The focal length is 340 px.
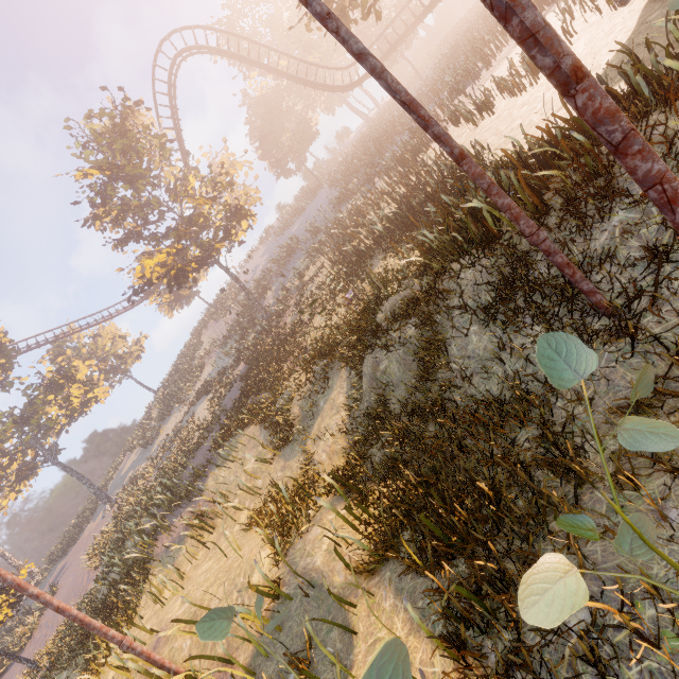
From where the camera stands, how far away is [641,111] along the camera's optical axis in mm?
4949

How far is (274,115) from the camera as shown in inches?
1842

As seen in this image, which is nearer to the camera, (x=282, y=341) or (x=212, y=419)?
(x=282, y=341)

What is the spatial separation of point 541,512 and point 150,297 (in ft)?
158

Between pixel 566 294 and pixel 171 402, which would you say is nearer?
pixel 566 294

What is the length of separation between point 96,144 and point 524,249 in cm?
2517

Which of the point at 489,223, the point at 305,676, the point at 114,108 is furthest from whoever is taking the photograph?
the point at 114,108

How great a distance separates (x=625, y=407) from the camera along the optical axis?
151 inches

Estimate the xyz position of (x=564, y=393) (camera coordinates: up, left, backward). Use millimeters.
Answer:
(-736, -3097, -4664)

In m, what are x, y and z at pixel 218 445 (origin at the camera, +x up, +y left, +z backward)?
(-4.89, 5.62, -15.72)

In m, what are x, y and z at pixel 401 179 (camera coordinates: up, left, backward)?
(9.59, -3.73, -20.39)

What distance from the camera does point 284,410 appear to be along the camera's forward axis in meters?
12.5

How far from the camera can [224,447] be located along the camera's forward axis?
52.0 feet

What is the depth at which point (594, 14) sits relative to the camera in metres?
12.6

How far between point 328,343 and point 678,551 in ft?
33.8

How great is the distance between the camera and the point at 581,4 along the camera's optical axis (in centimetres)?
1316

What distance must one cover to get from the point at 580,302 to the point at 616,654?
4015 mm

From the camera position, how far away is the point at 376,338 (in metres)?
8.43

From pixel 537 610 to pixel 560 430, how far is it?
3727 millimetres

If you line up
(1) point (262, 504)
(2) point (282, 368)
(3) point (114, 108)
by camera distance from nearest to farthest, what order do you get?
(1) point (262, 504), (2) point (282, 368), (3) point (114, 108)

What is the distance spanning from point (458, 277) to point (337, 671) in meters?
6.30

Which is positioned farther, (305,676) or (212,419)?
(212,419)

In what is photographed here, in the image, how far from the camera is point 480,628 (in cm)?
333
